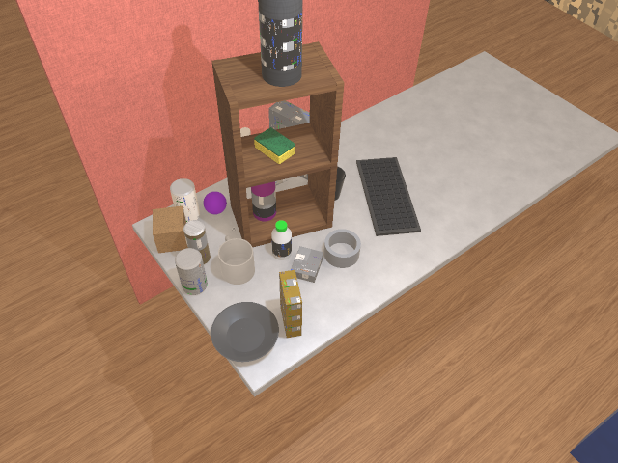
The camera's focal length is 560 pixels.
The box at (291, 303) has a depth from the camera of 1.25 m.
In the depth comparison of pixel (484, 315) and the bottle at (264, 202), the closer one is the bottle at (264, 202).
The camera is separated from the plate at (244, 332) by 1.37 m.
The camera depth at pixel (284, 231) is 1.45 m.
Pixel (349, 137) appears at a camera distance of 1.84 m.
Out of pixel (566, 295) and pixel (383, 193), closest to the camera is pixel (383, 193).
Pixel (210, 357) is at a depth of 2.25 m.
Looking through the camera, pixel (250, 90) is about 1.19 m away.
